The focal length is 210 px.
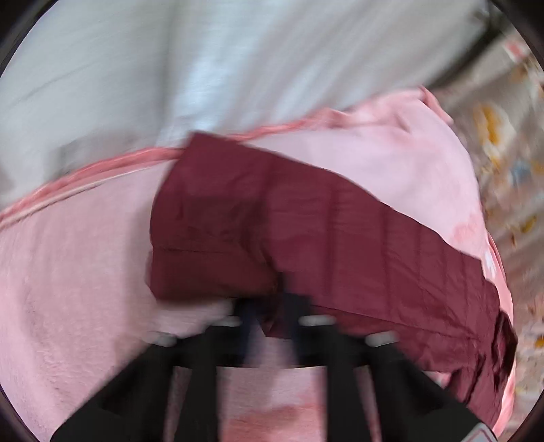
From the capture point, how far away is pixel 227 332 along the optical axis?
3.01 inches

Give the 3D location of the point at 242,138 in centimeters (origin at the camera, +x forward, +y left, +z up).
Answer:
(19.0, 3.0, 8.7)

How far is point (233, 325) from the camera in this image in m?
0.081

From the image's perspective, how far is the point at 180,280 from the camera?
10.5cm

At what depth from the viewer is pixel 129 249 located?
112 millimetres

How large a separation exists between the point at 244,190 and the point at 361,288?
10.4 centimetres

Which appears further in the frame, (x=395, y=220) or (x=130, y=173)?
(x=395, y=220)

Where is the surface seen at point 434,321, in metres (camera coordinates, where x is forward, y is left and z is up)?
(0.139, -0.151, -0.088)

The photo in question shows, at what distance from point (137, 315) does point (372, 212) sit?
18.7cm

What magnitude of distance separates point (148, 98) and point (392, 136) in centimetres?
29.7

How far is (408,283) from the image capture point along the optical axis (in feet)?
0.478

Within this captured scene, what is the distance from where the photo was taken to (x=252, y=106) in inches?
7.10

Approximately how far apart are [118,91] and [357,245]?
0.671ft

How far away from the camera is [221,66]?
12.4cm

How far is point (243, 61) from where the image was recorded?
129 mm

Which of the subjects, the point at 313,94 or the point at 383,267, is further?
the point at 313,94

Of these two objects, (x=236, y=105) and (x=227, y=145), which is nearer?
(x=227, y=145)

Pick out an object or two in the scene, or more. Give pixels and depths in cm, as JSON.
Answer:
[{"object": "sleeve", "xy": [217, 238], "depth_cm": 11.9}]
